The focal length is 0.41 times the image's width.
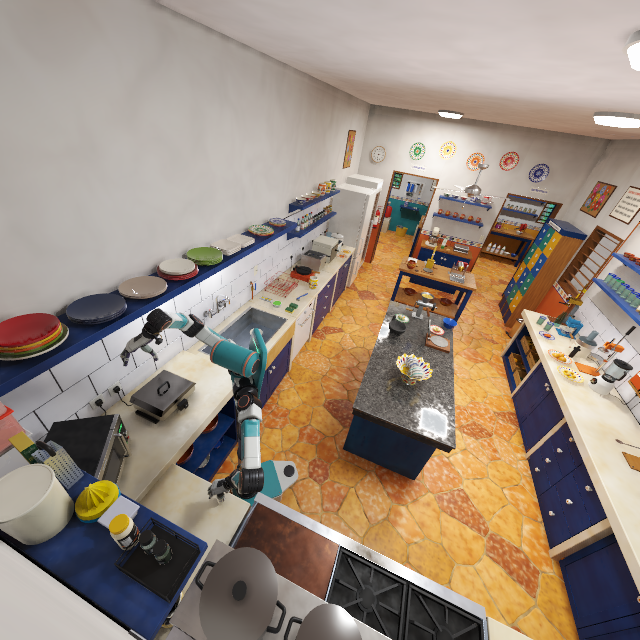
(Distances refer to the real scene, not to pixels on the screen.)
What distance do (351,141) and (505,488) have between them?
18.260ft

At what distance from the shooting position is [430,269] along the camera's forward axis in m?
4.99

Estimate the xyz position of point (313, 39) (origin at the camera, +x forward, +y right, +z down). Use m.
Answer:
(1.658, -0.038, -1.655)

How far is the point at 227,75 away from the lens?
6.648ft

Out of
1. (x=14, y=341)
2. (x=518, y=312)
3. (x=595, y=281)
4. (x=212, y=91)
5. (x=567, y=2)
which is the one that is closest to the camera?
(x=567, y=2)

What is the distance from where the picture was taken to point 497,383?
4125 mm

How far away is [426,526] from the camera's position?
8.152ft

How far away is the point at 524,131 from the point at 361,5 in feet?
18.13

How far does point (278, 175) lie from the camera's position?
311.7 cm

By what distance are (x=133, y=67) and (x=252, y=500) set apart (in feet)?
9.54

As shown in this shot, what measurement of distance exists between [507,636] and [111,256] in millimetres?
2858

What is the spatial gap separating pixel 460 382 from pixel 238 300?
3.26 meters

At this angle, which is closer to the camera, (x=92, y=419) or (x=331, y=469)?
(x=92, y=419)

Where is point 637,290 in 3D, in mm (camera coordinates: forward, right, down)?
(3114, 3517, -327)

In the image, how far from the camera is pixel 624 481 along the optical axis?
210.0 cm

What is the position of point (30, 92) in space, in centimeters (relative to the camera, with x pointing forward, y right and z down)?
(113.2, -116.6, -91.6)

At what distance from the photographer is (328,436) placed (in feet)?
10.06

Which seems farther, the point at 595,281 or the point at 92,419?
the point at 595,281

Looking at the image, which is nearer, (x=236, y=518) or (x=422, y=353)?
(x=236, y=518)

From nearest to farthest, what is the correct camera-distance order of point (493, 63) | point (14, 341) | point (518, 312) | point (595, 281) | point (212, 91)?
point (14, 341), point (493, 63), point (212, 91), point (595, 281), point (518, 312)

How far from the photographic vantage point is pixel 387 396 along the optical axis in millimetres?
2432

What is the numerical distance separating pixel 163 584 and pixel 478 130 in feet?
22.64

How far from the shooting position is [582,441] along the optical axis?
2366mm
